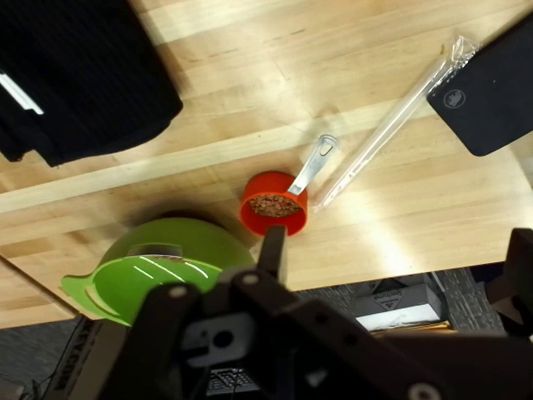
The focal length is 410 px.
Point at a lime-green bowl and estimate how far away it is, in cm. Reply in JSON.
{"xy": [176, 249], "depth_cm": 40.9}
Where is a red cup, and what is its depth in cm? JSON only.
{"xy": [272, 182], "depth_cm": 42.2}
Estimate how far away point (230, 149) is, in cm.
41.6
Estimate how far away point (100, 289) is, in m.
0.460
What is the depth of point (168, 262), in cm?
53.4
